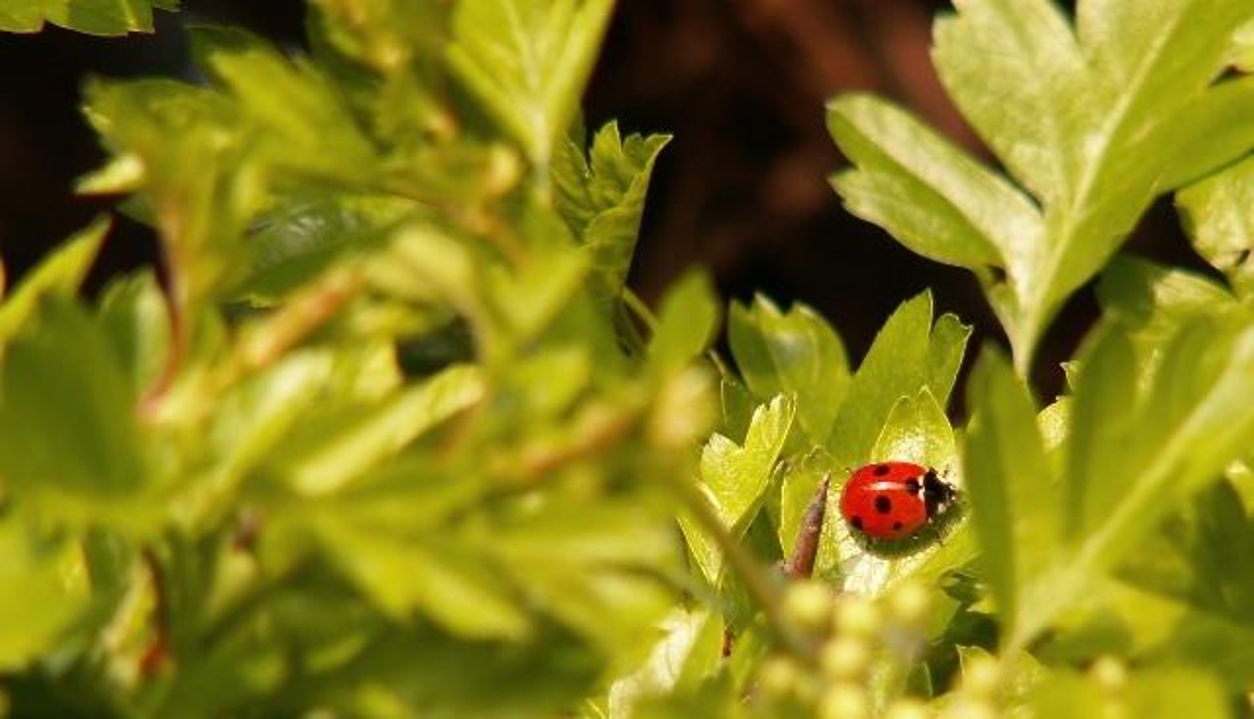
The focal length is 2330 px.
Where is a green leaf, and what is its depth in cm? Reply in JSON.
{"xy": [1008, 486], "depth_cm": 14.1}
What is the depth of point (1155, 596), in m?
0.15
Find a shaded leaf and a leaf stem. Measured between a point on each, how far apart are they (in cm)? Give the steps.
Shaded leaf: pixel (606, 200), depth: about 18.3 cm
Leaf stem: pixel (747, 571), depth: about 12.6 cm
Offset across the image: about 2.5 cm
Depth offset = 18.3 - 12.6 = 5.7 cm
Distance = sqrt(offset across the image^2 + depth offset^2) = sqrt(2.5^2 + 5.7^2) = 6.2 cm
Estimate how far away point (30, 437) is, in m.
0.12
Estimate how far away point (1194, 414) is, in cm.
13.9
